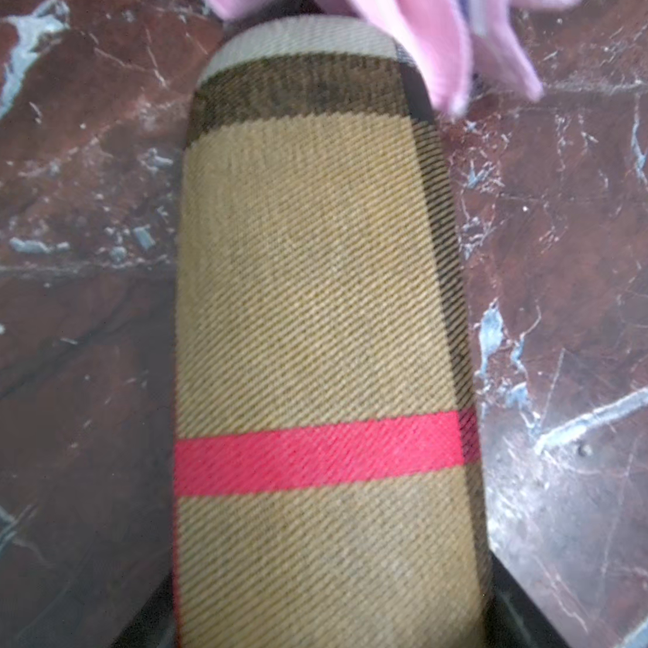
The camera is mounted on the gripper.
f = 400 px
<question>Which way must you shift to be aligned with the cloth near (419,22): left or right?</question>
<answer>Right.</answer>
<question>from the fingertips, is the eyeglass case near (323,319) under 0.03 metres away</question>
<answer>No.</answer>
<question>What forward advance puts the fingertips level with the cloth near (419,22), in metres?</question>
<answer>Around 0.069 metres forward.</answer>
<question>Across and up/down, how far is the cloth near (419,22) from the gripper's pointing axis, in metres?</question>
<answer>The gripper should go 0.023 metres right and 0.109 metres up.</answer>
